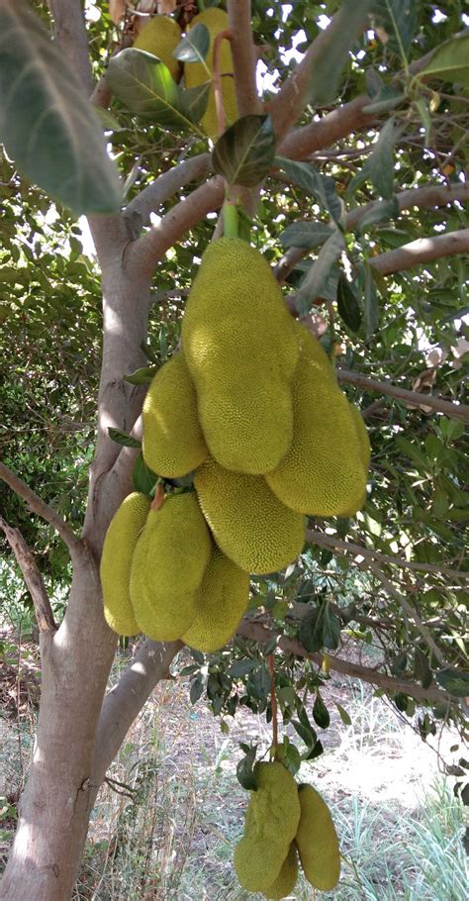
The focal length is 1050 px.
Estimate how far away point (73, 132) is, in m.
0.842
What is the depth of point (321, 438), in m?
1.503
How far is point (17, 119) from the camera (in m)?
0.841
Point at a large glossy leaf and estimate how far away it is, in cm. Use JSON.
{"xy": [146, 88], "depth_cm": 140.5}
